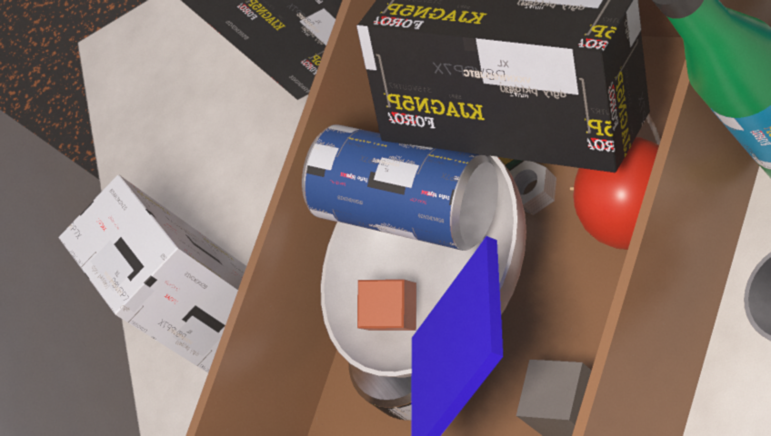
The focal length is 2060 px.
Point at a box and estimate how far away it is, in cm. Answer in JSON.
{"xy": [509, 77], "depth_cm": 132.1}
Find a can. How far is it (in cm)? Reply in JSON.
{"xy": [400, 187], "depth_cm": 138.0}
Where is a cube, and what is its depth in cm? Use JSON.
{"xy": [386, 305], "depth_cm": 141.2}
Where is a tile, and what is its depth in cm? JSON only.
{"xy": [456, 343], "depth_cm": 130.4}
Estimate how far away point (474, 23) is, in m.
1.327
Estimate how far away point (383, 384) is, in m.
1.438
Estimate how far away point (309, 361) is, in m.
1.494
